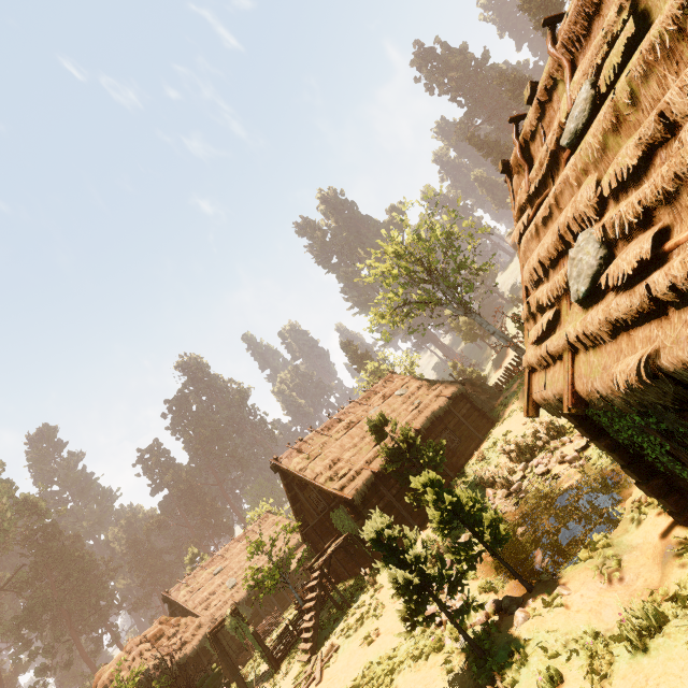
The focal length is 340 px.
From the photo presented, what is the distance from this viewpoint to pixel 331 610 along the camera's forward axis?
1708 centimetres

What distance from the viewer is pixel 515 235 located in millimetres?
8359

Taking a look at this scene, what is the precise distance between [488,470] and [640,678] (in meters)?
12.1

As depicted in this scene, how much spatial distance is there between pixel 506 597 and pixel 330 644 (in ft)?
26.2

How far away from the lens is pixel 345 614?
15211 mm

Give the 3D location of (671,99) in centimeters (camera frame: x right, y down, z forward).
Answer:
(336, -251, 353)

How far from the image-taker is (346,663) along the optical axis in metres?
11.6

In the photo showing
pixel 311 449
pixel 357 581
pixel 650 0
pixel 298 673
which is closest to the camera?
pixel 650 0

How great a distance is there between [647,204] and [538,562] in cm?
1040

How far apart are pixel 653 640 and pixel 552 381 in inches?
161

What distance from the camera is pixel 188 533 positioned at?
234 ft

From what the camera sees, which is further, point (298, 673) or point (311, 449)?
point (311, 449)

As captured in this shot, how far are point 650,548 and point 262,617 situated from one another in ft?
101

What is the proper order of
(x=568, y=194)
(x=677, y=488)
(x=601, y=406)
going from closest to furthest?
(x=601, y=406), (x=568, y=194), (x=677, y=488)

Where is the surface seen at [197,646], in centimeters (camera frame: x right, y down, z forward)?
(-960, 1981, 2252)

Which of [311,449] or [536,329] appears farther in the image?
[311,449]

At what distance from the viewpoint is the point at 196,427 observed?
73812 mm

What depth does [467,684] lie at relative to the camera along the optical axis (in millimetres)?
7332

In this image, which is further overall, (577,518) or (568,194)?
(577,518)

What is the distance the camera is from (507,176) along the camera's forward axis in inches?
363

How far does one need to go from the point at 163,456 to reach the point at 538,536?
77.2 m

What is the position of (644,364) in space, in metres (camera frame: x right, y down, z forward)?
(3.57, 0.25, 4.09)

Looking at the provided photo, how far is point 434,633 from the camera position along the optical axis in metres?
9.90
